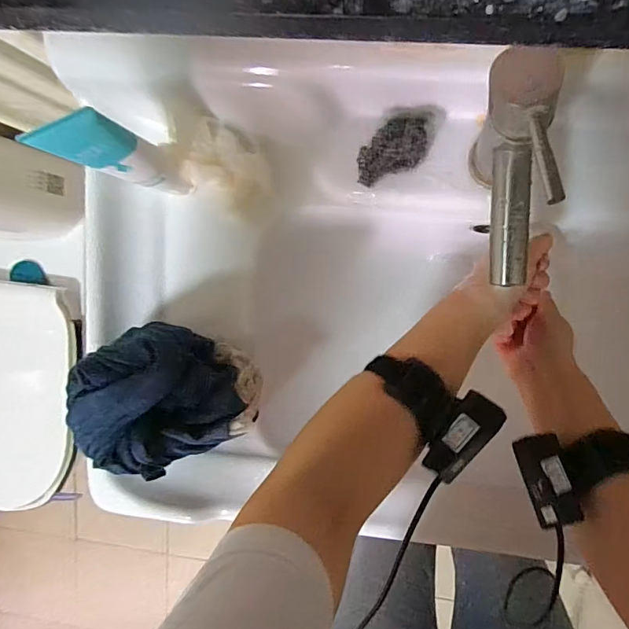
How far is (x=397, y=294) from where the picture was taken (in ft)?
1.948

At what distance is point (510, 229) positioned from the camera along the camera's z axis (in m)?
0.328

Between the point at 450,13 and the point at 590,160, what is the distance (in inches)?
12.45

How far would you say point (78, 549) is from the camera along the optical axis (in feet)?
5.288

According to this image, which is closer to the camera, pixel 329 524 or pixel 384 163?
pixel 329 524

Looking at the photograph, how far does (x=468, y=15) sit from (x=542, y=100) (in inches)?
5.59

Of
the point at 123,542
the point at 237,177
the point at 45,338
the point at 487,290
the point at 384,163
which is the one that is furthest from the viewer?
the point at 123,542

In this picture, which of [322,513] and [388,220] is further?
[388,220]

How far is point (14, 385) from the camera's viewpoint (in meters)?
1.314

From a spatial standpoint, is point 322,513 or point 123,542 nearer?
point 322,513

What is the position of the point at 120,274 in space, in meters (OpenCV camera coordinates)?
(-0.197, -0.039, 0.533)

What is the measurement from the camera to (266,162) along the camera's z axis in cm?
49.5

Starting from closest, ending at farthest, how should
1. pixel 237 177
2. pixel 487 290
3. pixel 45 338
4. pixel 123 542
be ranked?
pixel 487 290 < pixel 237 177 < pixel 45 338 < pixel 123 542

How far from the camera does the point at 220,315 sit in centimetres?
53.6

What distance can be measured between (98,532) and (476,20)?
1.818m

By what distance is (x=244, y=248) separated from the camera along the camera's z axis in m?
0.525

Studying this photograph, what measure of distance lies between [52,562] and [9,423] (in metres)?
0.629

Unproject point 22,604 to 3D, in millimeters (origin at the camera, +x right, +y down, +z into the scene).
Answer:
(-959, 991, 1693)

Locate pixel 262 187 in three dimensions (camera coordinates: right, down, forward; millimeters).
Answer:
(-48, -131, 502)

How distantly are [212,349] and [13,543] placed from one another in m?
1.533

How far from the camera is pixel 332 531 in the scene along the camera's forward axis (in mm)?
305

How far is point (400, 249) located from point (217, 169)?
0.230m

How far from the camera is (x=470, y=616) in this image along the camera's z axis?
0.575 metres
